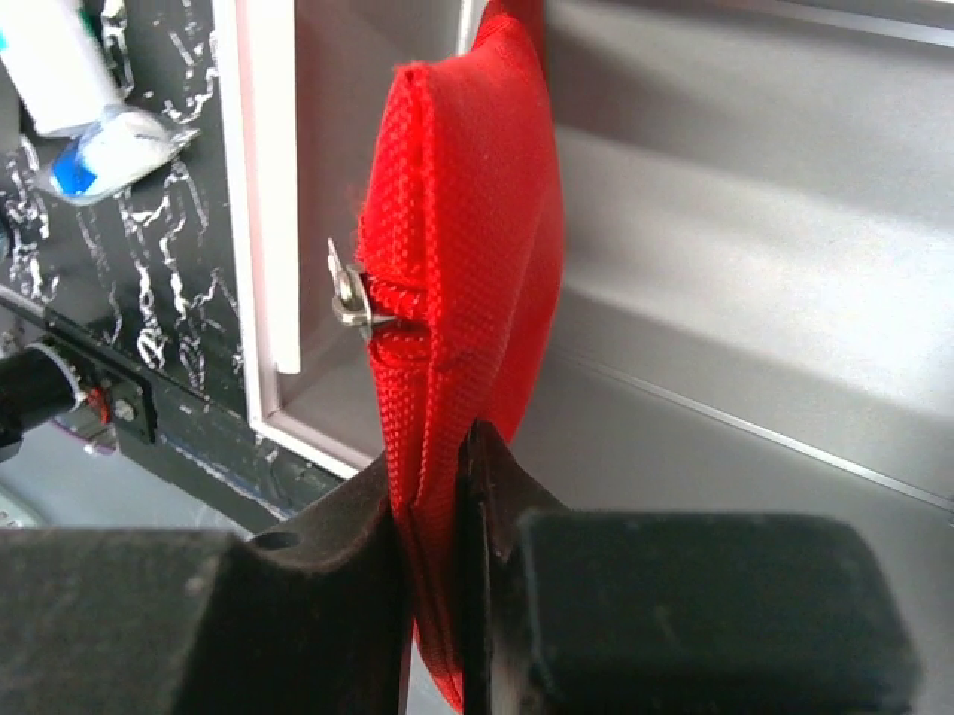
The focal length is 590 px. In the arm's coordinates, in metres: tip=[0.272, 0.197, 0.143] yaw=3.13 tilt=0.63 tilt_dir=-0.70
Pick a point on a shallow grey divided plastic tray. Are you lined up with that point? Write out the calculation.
Shallow grey divided plastic tray: pixel (753, 350)
Where the gripper would land if it went straight down: (600, 277)
Gap right in the image ≈ 0.065 m
Gap up in the image ≈ -0.019 m
Image right, in the arm's axes = (cos(yaw), sin(yaw)) = (cos(3.13), sin(3.13)) = (-1.000, 0.012)
Image up, in the arm's axes = (-sin(yaw), cos(yaw)) = (-0.012, -1.000)
Move = gap right · image right + gap up · image up = 0.065 · (-1.000, 0.012) + (-0.019) · (-0.012, -1.000) = (-0.065, 0.020) m
New position = tip + move = (0.272, 0.197) + (-0.065, 0.020) = (0.207, 0.217) m
Distance to move = √((-0.065)² + 0.020²) = 0.068 m
Lined up (within 0.02 m)? 0.068 ≥ 0.02, so no
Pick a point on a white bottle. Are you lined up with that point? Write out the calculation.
White bottle: pixel (51, 52)
Where the gripper would land if it went straight down: (600, 277)
Gap right in the image ≈ -0.280 m
Gap up in the image ≈ 0.081 m
Image right, in the arm's axes = (cos(yaw), sin(yaw)) = (cos(3.13), sin(3.13)) = (-1.000, 0.012)
Image up, in the arm's axes = (-sin(yaw), cos(yaw)) = (-0.012, -1.000)
Move = gap right · image right + gap up · image up = -0.280 · (-1.000, 0.012) + 0.081 · (-0.012, -1.000) = (0.279, -0.084) m
New position = tip + move = (0.272, 0.197) + (0.279, -0.084) = (0.551, 0.113) m
Distance to move = √(0.279² + (-0.084)²) = 0.291 m
Lined up (within 0.02 m)? 0.291 ≥ 0.02, so no
